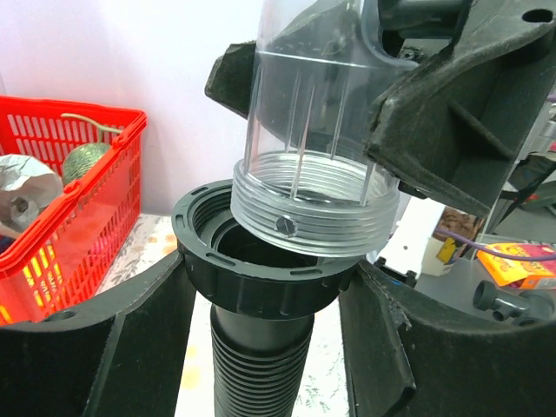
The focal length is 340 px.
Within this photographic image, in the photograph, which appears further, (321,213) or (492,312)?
(492,312)

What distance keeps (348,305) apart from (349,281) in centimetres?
1.4

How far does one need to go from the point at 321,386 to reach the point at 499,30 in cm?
51.6

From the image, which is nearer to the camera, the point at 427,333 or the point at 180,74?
the point at 427,333

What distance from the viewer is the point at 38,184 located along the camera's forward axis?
60.5 cm

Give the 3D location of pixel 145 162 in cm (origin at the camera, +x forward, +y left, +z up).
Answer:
(77.1, 28.5, 11.0)

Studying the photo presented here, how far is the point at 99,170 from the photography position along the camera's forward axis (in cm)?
49.6

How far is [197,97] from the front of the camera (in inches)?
26.67

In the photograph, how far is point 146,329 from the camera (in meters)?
0.086

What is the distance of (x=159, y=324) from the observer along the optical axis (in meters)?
0.095

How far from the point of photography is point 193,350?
0.531m

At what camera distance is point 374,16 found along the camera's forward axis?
0.080 m

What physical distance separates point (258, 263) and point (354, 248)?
2.36 inches

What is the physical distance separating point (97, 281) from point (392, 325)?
2.049ft

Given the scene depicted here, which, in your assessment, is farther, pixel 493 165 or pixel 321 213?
pixel 493 165

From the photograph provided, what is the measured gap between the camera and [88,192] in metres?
0.473

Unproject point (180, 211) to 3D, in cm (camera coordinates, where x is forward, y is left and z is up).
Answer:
(12.3, 3.3, 0.0)

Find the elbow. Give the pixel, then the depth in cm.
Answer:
(313,130), 8.9 cm
